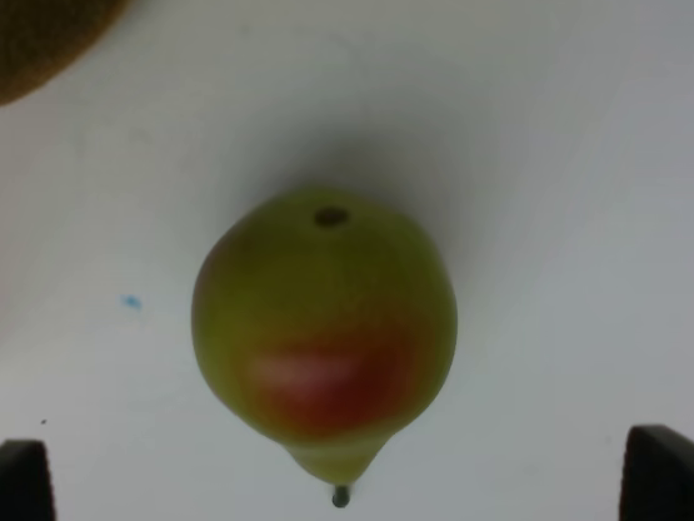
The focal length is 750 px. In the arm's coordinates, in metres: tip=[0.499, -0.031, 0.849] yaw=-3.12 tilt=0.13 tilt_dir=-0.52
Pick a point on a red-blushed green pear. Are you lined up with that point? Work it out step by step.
Red-blushed green pear: pixel (324, 331)
Spot straight below the gripper: (359, 342)
Gap right in the picture ≈ -0.008 m
Gap up in the picture ≈ 0.003 m
Picture right, in the arm's axes = (cos(yaw), sin(yaw)) = (cos(-3.12), sin(-3.12)) = (-1.000, -0.022)
Picture up, in the arm's axes = (-sin(yaw), cos(yaw)) = (0.022, -1.000)
Move = gap right × picture right + gap up × picture up = -0.008 × (-1.000, -0.022) + 0.003 × (0.022, -1.000) = (0.008, -0.003) m
New position = tip + move = (0.499, -0.031) + (0.008, -0.003) = (0.507, -0.034) m
Distance to move = √(0.008² + (-0.003)²) = 0.009 m
Lined up (within 0.02 m)? 0.009 < 0.02, so yes
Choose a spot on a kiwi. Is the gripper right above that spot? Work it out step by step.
Kiwi: pixel (3, 30)
Spot straight below the gripper: (359, 342)
Gap right in the picture ≈ -0.084 m
Gap up in the picture ≈ 0.067 m
Picture right, in the arm's axes = (cos(yaw), sin(yaw)) = (cos(-3.12), sin(-3.12)) = (-1.000, -0.022)
Picture up, in the arm's axes = (-sin(yaw), cos(yaw)) = (0.022, -1.000)
Move = gap right × picture right + gap up × picture up = -0.084 × (-1.000, -0.022) + 0.067 × (0.022, -1.000) = (0.085, -0.065) m
New position = tip + move = (0.499, -0.031) + (0.085, -0.065) = (0.584, -0.096) m
Distance to move = √(0.085² + (-0.065)²) = 0.107 m
Lined up (within 0.02 m)? 0.107 ≥ 0.02, so no
